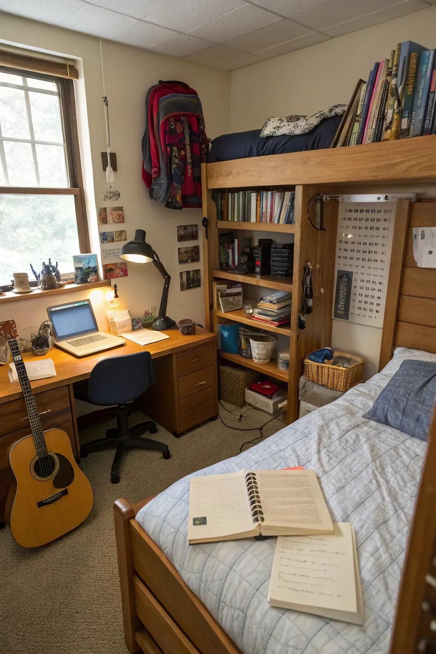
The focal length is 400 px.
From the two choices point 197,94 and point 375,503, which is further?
point 197,94

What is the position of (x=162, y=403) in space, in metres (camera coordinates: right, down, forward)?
(-0.40, 0.54, 2.87)

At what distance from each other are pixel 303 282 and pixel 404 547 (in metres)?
1.61

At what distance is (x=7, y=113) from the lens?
2.38m

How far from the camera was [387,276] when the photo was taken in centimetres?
241

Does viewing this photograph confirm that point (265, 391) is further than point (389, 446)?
Yes

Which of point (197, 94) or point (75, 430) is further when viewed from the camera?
point (197, 94)

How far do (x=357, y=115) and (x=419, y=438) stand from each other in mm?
1563

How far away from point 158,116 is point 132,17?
1.89 ft

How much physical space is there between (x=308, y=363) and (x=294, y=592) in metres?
1.64

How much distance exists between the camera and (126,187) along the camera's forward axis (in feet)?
9.23

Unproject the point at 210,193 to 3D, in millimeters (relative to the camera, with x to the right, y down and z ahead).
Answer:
(-52, -983, 2967)

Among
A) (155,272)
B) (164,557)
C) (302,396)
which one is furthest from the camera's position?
(155,272)

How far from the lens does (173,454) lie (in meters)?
2.62

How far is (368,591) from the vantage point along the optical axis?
1.03 metres

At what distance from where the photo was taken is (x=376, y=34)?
2.31m

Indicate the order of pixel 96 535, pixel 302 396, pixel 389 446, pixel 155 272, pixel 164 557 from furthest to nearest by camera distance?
pixel 155 272, pixel 302 396, pixel 96 535, pixel 389 446, pixel 164 557

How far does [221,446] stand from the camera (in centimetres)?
271

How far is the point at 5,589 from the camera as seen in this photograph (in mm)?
1743

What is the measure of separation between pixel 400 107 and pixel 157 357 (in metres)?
1.87

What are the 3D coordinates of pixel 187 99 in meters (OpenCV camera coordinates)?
(-0.21, -1.53, 2.72)

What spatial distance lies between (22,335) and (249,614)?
208 cm

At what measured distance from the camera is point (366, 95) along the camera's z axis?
195 centimetres
